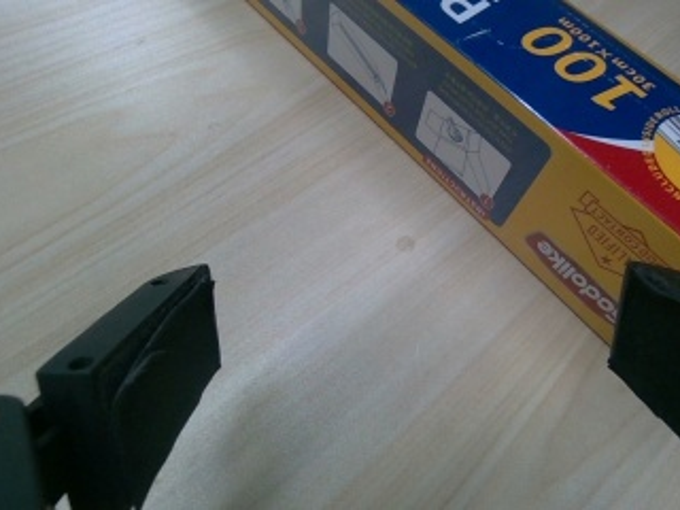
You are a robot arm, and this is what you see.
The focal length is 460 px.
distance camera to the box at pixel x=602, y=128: 12 centimeters.
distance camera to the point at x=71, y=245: 15 centimeters.
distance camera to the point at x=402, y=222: 16 centimeters.
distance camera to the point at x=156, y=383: 7 centimeters.
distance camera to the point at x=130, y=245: 15 centimeters.
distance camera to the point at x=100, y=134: 17 centimeters.
